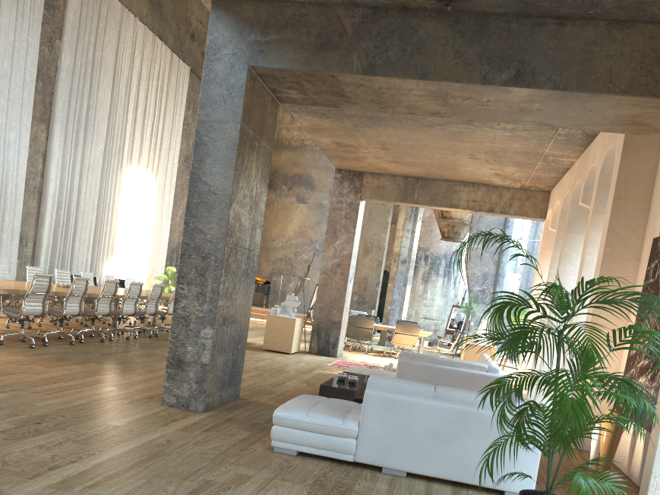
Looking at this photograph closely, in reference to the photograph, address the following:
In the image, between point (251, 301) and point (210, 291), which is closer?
point (210, 291)

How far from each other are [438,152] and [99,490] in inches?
349

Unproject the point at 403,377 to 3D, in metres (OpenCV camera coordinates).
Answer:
(0.92, 1.62, 8.21)

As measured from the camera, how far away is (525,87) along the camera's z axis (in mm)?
5992

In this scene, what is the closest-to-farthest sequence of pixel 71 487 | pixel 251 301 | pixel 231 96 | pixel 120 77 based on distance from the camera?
pixel 71 487 < pixel 231 96 < pixel 251 301 < pixel 120 77

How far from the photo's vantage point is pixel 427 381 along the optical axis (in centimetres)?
816

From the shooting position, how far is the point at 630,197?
741 centimetres

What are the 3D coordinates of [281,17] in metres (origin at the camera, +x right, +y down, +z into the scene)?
(-0.45, -2.05, 6.44)

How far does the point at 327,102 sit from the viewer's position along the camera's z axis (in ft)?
23.8

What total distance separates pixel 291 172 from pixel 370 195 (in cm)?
1471

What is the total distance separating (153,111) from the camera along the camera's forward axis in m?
22.8

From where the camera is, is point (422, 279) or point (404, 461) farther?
point (422, 279)

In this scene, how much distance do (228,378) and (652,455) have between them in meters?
4.05

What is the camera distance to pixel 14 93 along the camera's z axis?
1599cm

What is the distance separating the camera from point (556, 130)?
363 inches

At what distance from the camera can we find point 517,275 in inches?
1949

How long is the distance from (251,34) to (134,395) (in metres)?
3.64

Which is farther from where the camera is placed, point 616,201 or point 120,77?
point 120,77

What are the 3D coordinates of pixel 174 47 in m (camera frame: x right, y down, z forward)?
(-5.42, -6.85, 24.39)

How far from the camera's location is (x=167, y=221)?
2473 centimetres

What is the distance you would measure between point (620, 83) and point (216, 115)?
350 cm

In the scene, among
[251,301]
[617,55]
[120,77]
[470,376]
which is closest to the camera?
[617,55]

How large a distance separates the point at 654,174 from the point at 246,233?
4360mm
